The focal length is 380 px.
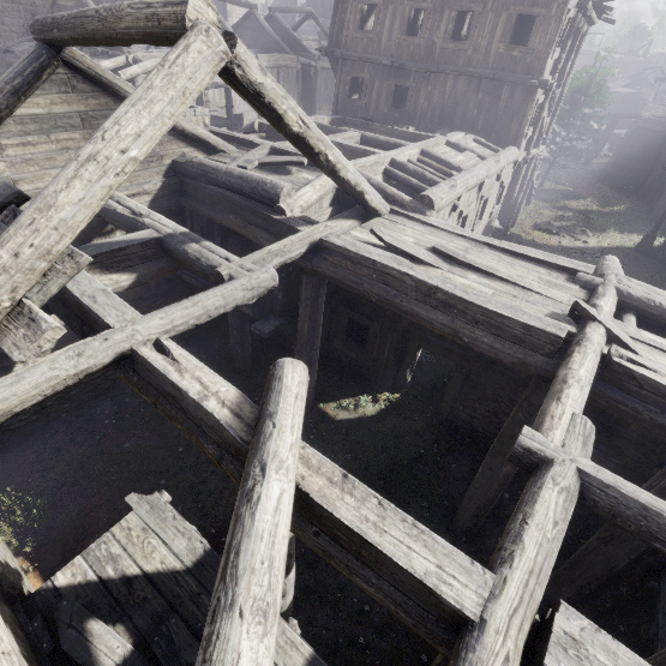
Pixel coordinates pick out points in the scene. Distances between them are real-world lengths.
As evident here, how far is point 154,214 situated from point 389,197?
513 cm

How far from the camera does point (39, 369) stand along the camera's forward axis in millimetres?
3921

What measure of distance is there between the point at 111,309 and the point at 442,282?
487 centimetres

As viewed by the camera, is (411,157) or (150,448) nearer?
(150,448)

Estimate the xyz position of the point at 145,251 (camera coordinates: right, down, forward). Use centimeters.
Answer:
(-326, -141, 659)

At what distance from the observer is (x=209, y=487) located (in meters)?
8.92

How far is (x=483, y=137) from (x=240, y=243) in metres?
13.5

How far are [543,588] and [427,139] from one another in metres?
13.7

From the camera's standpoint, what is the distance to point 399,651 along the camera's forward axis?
6935 millimetres

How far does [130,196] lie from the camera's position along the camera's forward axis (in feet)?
27.9

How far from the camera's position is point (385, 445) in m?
10.2

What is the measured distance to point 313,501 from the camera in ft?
10.8

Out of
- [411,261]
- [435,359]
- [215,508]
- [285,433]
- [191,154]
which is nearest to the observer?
[285,433]

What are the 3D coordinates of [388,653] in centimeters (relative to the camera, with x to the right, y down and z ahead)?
(97, 568, 680)

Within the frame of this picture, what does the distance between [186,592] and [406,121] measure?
19744 millimetres

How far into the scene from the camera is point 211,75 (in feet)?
13.3

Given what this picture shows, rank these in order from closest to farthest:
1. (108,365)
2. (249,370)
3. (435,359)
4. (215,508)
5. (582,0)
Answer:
1. (108,365)
2. (215,508)
3. (249,370)
4. (435,359)
5. (582,0)

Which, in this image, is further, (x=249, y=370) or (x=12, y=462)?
(x=249, y=370)

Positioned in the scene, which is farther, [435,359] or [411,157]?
[435,359]

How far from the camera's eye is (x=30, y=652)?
415cm

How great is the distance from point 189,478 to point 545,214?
28259mm

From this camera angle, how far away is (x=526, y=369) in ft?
19.6

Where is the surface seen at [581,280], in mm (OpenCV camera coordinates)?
(4394, -932, 6944)
